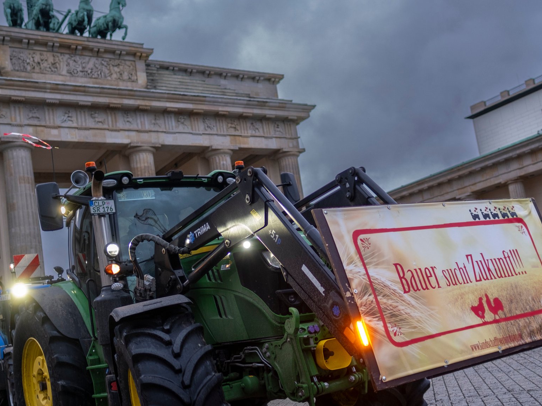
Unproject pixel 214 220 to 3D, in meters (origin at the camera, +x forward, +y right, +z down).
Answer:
(4.75, -0.44, 0.14)

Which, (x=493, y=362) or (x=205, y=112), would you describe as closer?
(x=493, y=362)

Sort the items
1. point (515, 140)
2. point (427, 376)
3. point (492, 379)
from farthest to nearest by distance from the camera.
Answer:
point (515, 140) → point (492, 379) → point (427, 376)

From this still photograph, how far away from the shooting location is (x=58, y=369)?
542 centimetres

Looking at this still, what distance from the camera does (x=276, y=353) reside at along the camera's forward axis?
4315 millimetres

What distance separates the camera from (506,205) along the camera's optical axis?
4791mm

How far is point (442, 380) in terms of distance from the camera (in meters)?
8.35

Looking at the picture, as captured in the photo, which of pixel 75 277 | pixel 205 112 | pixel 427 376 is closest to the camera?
pixel 427 376

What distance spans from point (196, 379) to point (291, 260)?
1.06 m

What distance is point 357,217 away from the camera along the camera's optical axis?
12.7 ft

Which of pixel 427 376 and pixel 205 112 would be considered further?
pixel 205 112

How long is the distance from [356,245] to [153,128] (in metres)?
28.9

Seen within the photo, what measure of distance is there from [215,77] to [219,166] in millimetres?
5685

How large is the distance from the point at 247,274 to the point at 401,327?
1.41 metres

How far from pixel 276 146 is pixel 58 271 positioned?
1132 inches

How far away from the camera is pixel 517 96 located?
169ft

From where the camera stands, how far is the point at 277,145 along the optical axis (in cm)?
3517

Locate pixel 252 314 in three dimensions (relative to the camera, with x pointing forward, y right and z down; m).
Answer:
(4.60, -0.14, 0.83)

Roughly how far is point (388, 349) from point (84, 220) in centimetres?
358

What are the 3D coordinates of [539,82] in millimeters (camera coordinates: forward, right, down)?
(49269, 21310, -9574)

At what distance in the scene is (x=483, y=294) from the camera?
4.14m

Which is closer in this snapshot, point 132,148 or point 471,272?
point 471,272

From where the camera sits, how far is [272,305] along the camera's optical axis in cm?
448
